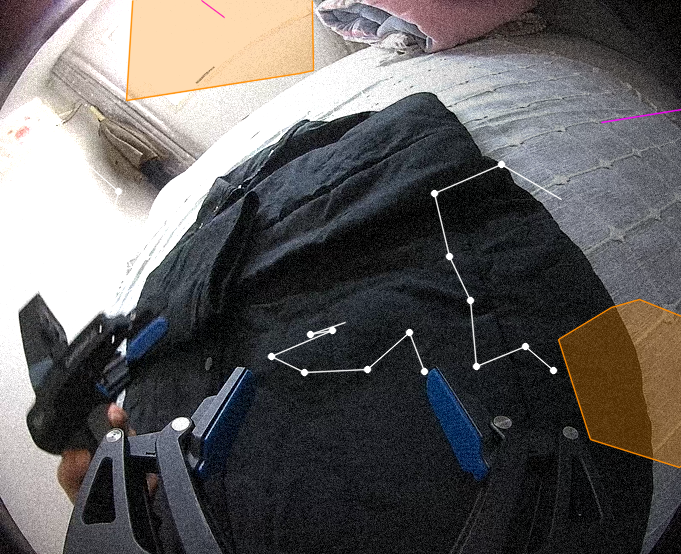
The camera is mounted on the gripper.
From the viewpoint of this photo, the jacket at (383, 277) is 173 millimetres away.
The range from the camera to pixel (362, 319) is 168 millimetres.
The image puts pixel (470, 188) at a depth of 159 millimetres.
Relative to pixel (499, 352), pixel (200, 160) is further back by 937 millimetres.
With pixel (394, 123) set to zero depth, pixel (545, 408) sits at -119 millimetres.
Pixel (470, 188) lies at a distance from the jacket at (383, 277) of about 91 millimetres.
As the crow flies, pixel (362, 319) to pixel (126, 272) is 1110 millimetres.
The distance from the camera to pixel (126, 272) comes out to 807 millimetres.
